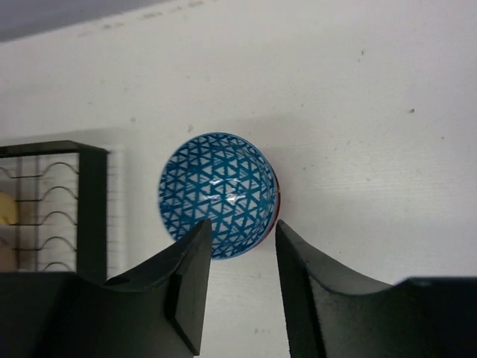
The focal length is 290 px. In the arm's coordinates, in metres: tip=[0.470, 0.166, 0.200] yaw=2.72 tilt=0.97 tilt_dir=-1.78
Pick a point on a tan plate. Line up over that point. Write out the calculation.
Tan plate: at (9, 208)
Where the gripper would land: (293, 209)
Gap right in the image ≈ -0.392 m
Gap up in the image ≈ -0.001 m
Image right, in the arm's axes = (cos(yaw), sin(yaw)) = (cos(2.72), sin(2.72)) = (-0.912, 0.409)
Image up, in the arm's axes = (-sin(yaw), cos(yaw)) = (-0.409, -0.912)
Move = gap right × image right + gap up × image up = -0.392 × (-0.912, 0.409) + (-0.001) × (-0.409, -0.912) = (0.358, -0.159) m
Goal = tip + move = (0.470, 0.166) + (0.358, -0.159) = (0.828, 0.007) m
Length of the move = √(0.358² + (-0.159)²) = 0.392 m
Already lined up (within 0.02 m)? 0.392 ≥ 0.02, so no
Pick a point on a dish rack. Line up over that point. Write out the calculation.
Dish rack: at (55, 180)
Where the gripper would land: (293, 209)
Gap right in the image ≈ -0.343 m
Gap up in the image ≈ 0.039 m
Image right, in the arm's axes = (cos(yaw), sin(yaw)) = (cos(2.72), sin(2.72)) = (-0.912, 0.409)
Image up, in the arm's axes = (-sin(yaw), cos(yaw)) = (-0.409, -0.912)
Move = gap right × image right + gap up × image up = -0.343 × (-0.912, 0.409) + 0.039 × (-0.409, -0.912) = (0.297, -0.176) m
Goal = tip + move = (0.470, 0.166) + (0.297, -0.176) = (0.767, -0.010) m
Length of the move = √(0.297² + (-0.176)²) = 0.345 m
Already lined up (within 0.02 m)? 0.345 ≥ 0.02, so no
